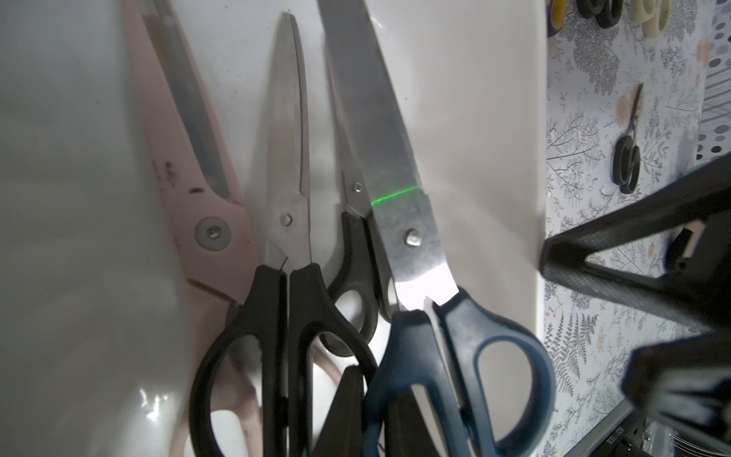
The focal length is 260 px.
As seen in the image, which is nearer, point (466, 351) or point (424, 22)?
point (466, 351)

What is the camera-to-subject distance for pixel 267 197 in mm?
103

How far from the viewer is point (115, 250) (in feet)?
0.274

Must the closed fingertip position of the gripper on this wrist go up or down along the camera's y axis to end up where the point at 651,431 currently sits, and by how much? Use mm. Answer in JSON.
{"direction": "down", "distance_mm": 245}

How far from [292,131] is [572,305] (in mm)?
312

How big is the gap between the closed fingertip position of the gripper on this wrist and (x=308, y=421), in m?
0.025

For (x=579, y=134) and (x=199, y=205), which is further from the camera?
(x=579, y=134)

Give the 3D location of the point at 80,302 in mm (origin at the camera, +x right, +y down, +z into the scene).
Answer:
(-90, 21, 80)

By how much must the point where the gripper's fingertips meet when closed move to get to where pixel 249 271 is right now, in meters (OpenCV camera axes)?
(-0.048, -0.035, 0.006)

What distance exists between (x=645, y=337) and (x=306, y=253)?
549 mm

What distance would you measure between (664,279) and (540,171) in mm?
59

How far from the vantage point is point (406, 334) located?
72mm

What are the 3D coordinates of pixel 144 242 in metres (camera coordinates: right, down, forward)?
(-0.075, 0.004, 0.085)

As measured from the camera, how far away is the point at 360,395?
0.248ft

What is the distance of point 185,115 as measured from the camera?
0.090 meters

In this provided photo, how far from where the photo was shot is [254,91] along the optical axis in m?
0.102

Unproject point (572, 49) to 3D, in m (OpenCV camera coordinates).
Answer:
(0.174, -0.146, 0.222)

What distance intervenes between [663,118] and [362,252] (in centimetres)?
48.3

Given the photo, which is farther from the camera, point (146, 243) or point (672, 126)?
point (672, 126)

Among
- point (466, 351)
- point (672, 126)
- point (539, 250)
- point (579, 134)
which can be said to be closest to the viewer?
point (466, 351)

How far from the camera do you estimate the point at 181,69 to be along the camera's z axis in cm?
8.9

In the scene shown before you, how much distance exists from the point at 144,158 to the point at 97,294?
44 millimetres

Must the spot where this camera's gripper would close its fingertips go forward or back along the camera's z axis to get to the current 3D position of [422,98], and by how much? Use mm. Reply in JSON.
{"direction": "forward", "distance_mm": 37}

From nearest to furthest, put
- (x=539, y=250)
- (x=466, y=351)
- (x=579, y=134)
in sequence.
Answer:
1. (x=466, y=351)
2. (x=539, y=250)
3. (x=579, y=134)

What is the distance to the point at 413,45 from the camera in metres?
0.124

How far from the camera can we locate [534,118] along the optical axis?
0.095 meters

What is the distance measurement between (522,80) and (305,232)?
99mm
